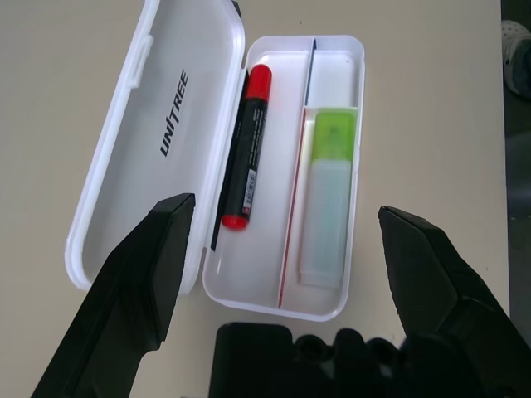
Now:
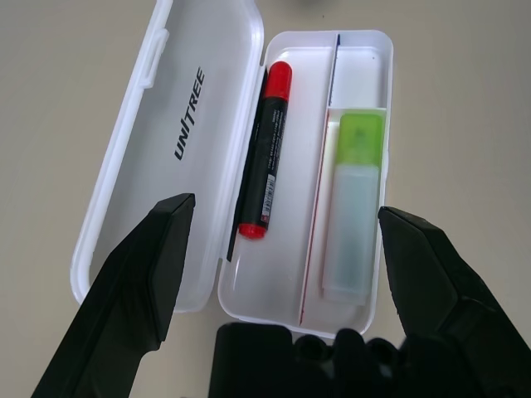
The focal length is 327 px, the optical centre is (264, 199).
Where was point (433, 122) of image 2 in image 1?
[401, 120]
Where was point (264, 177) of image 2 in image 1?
[245, 172]
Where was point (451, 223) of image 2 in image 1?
[417, 211]
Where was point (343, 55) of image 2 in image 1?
[319, 58]
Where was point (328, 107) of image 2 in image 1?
[305, 106]
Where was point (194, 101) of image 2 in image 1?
[178, 101]
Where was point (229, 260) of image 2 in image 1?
[213, 249]
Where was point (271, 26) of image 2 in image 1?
[252, 31]
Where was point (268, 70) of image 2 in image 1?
[249, 72]
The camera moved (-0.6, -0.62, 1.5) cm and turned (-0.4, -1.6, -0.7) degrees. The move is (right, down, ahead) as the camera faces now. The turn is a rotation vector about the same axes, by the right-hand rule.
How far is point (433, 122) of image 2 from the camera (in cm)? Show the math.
Match in image 1: (401, 120)
Lens distortion: small
Corrected for the turn = (401, 120) rotated by (0.4, 1.6, 0.7) degrees = (413, 118)
Shift in x = 413 - 433 = -20 px
Pixels from centre = 413 - 264 = 149 px
Depth = (focal length · move right - pixels from centre · move ahead) / shift = (327 · (-0.6) - 149 · 1.5) / (-20) = (-196.2 - 223.5) / (-20) = -419.7 / (-20) = 21.0 cm
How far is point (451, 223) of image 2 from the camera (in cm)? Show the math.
Match in image 1: (417, 211)
Lens distortion: small
Corrected for the turn = (417, 211) rotated by (0.4, 1.6, 0.7) degrees = (428, 211)
Shift in x = 428 - 451 = -23 px
Pixels from centre = 428 - 264 = 164 px
Depth = (focal length · move right - pixels from centre · move ahead) / shift = (327 · (-0.6) - 164 · 1.5) / (-23) = (-196.2 - 246) / (-23) = -442.2 / (-23) = 19.2 cm
